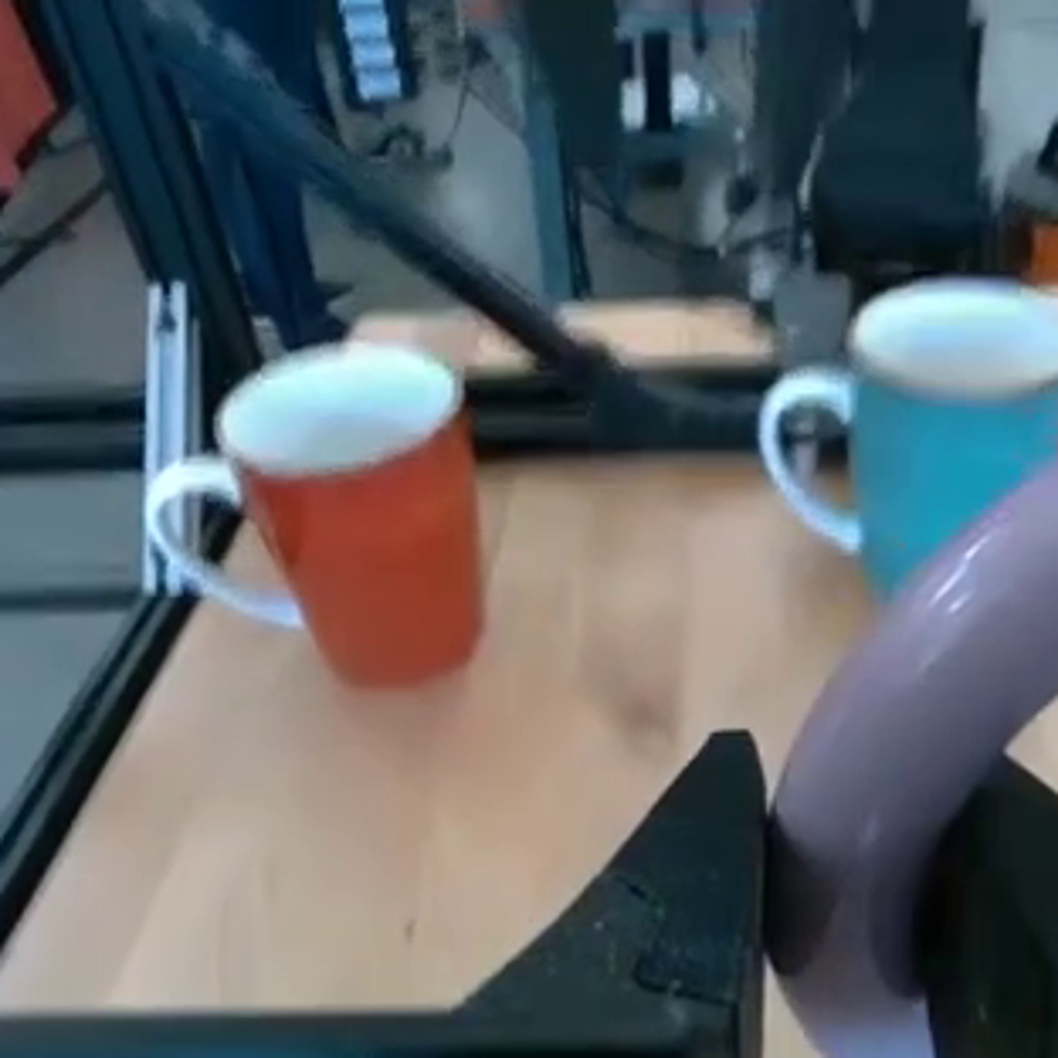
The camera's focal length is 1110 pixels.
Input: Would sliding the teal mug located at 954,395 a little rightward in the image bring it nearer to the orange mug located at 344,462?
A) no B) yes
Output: A
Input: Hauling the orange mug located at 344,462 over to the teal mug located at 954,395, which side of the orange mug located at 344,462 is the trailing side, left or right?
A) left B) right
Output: A
